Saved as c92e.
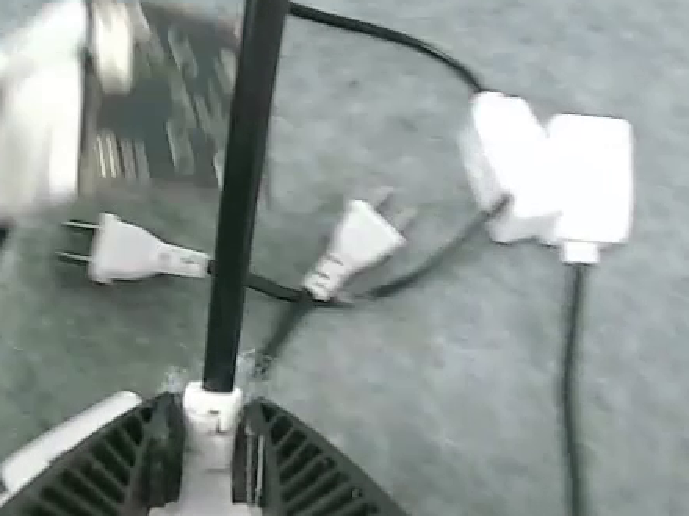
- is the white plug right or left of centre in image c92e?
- Right.
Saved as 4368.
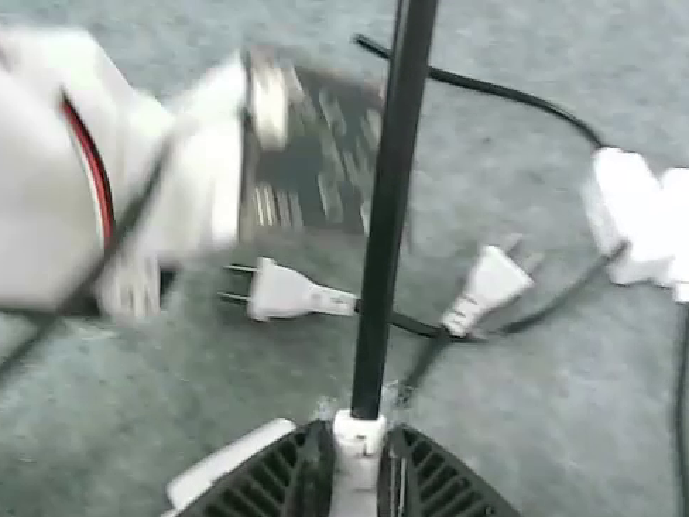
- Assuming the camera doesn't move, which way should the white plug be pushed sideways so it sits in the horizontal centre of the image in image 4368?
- Left.
